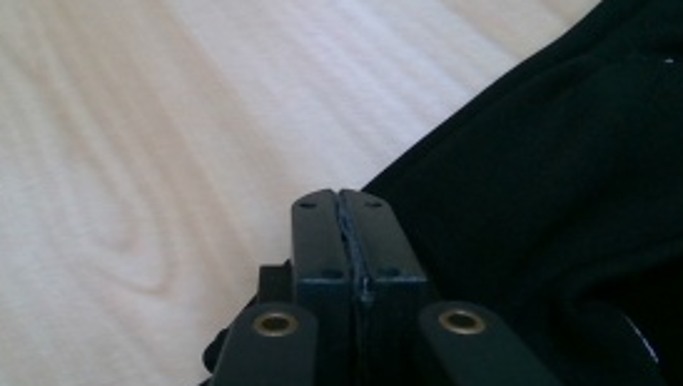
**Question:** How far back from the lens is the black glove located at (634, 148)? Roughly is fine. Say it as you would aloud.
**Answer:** One hundred nine millimetres.

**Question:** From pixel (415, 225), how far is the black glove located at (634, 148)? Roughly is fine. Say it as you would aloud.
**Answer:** Forty-six millimetres.

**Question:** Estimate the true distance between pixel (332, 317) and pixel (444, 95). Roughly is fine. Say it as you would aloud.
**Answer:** Seventy-five millimetres.

